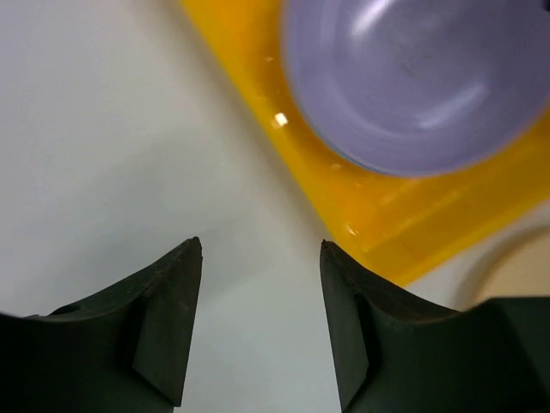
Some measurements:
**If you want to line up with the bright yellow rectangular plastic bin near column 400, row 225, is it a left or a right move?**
right

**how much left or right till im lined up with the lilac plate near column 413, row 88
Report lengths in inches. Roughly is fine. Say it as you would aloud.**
five inches right

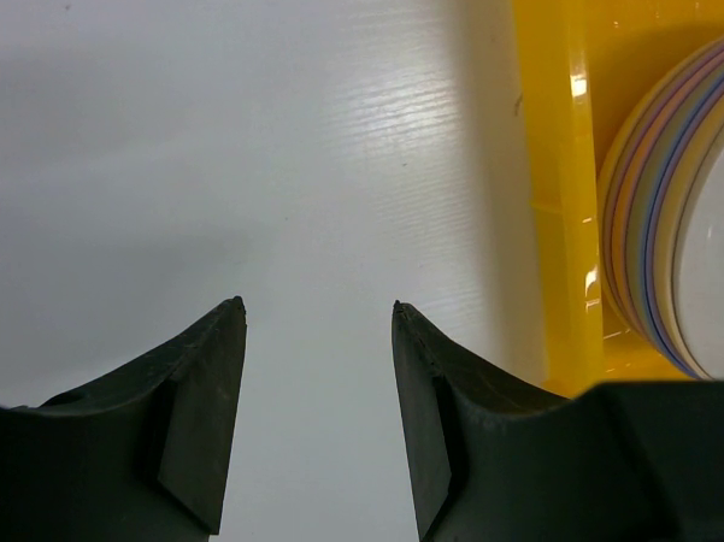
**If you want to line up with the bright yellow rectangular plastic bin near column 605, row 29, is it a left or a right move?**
right

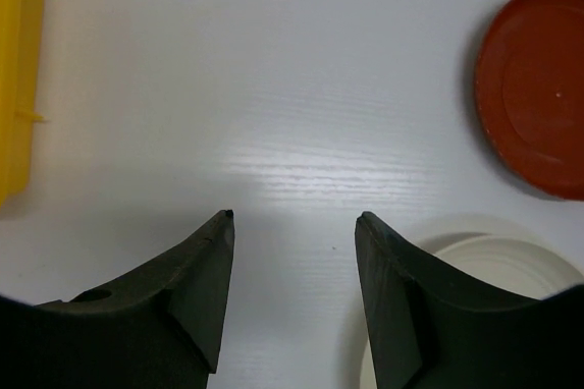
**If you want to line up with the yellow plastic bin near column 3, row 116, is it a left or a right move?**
left

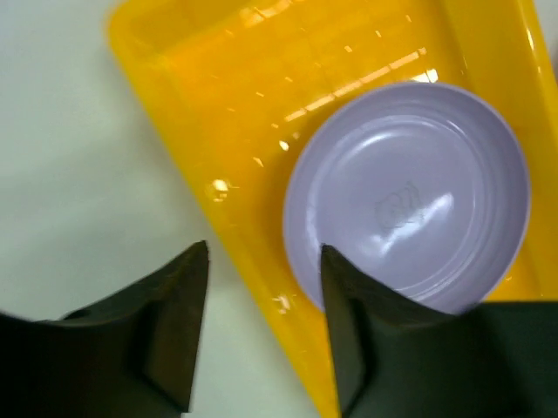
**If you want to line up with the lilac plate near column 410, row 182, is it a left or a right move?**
right

